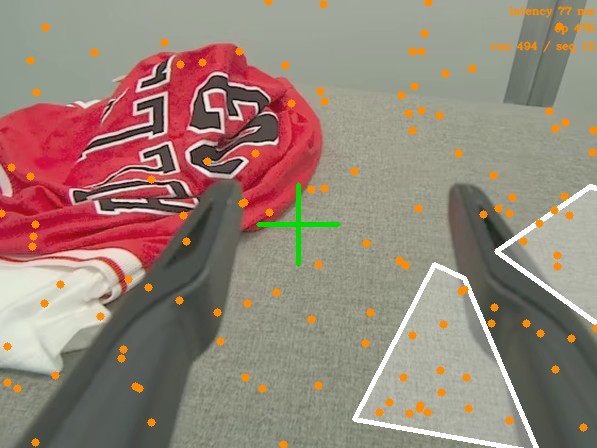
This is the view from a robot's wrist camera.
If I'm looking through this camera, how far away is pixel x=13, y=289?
9.6 inches.
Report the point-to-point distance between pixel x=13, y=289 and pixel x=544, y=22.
27.7 inches.
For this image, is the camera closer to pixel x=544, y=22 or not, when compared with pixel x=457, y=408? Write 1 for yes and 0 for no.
0
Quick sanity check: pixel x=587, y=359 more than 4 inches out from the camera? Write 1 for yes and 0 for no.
0
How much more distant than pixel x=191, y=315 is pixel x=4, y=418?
5.3 inches.
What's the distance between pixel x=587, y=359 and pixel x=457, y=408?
6.3 inches.
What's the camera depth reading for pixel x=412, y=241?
11.3 inches.
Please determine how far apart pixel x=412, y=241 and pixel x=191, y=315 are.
8.7 inches.
